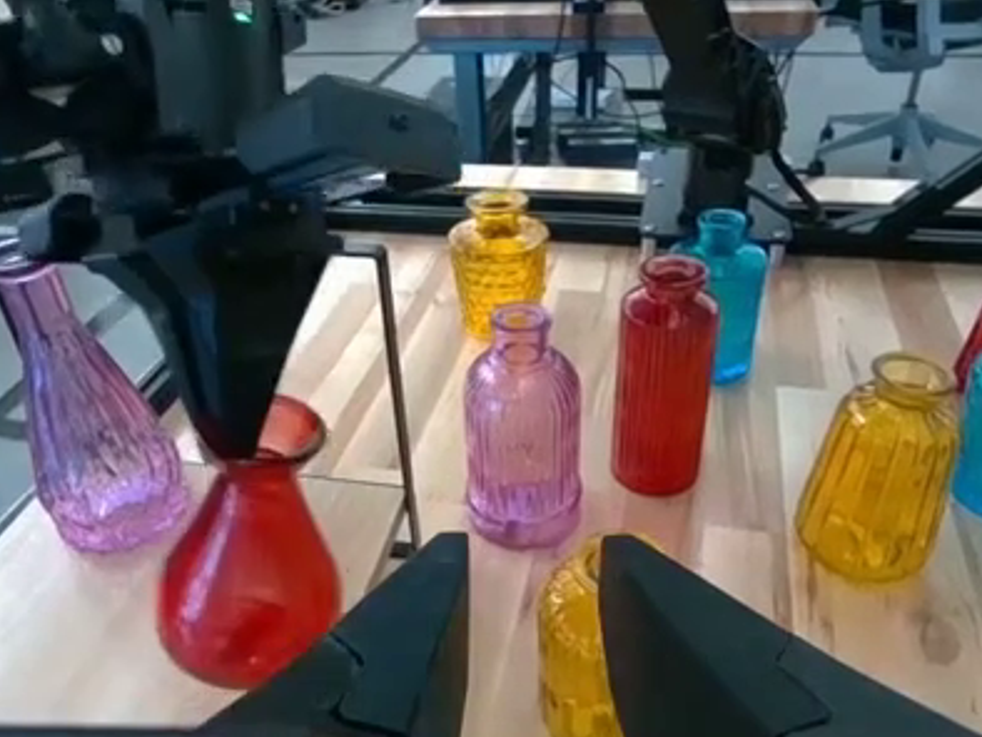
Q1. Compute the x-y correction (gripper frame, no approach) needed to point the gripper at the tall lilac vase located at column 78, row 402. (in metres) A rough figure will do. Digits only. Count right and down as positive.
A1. (-0.19, 0.06)

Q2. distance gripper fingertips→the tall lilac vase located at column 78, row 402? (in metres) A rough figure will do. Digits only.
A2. 0.31

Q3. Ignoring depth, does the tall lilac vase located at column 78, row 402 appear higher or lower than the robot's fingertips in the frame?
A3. higher

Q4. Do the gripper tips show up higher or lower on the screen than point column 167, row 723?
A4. higher

